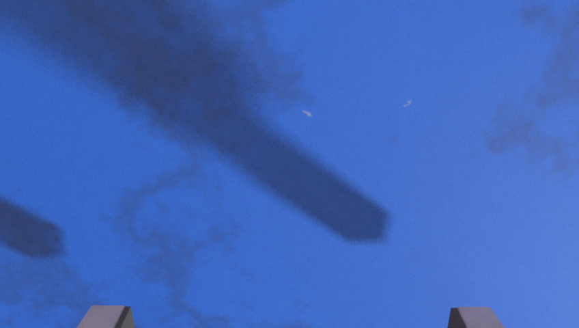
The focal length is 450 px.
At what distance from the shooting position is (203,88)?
115mm

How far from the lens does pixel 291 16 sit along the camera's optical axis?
0.108 meters

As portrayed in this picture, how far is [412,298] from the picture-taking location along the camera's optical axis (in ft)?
0.486

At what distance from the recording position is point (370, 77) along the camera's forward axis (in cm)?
11.5

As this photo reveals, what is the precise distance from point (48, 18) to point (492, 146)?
0.120 meters

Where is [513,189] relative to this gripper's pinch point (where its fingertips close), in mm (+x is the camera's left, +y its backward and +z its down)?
(-65, -4, -37)

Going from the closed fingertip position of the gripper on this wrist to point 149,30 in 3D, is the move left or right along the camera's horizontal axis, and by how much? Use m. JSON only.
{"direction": "left", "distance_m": 0.034}

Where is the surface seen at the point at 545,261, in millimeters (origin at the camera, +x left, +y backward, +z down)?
(-82, -143, 31)

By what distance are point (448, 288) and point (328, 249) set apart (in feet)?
0.143

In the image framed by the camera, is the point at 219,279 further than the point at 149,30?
Yes

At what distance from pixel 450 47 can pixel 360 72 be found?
2.3cm

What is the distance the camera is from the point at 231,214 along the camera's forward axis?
0.132 m

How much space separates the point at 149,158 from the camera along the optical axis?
123mm

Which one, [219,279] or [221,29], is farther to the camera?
[219,279]

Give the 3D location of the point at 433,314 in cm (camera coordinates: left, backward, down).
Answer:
(-4.9, -15.2, 5.1)

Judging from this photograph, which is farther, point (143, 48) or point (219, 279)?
point (219, 279)

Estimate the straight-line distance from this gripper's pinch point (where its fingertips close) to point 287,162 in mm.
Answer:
45

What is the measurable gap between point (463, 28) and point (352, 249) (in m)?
0.070

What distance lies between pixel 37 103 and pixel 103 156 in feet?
0.069

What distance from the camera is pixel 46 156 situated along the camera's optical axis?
122mm

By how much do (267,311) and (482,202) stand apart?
77 mm

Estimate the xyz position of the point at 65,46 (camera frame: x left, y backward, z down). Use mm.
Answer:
(55, -109, -29)

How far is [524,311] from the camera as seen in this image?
0.500 feet

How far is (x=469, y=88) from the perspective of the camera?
0.385 feet
